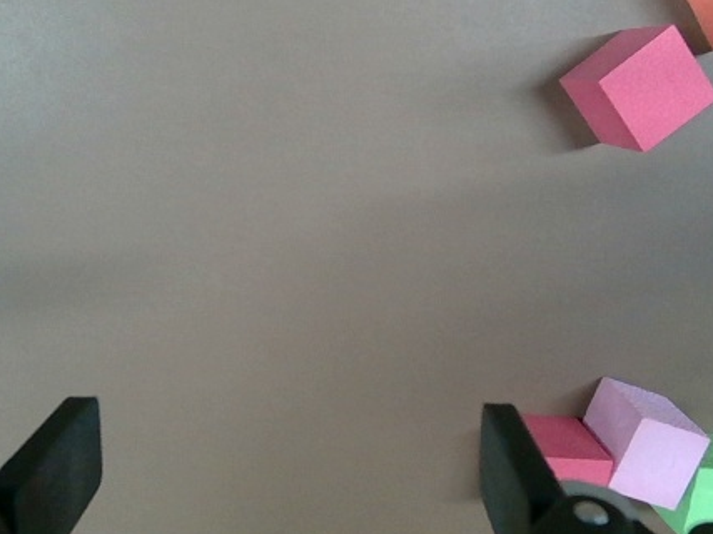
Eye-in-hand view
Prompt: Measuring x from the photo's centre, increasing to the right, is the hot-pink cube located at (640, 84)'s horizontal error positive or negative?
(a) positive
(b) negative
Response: a

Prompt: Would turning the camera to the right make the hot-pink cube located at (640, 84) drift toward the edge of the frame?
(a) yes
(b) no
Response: b

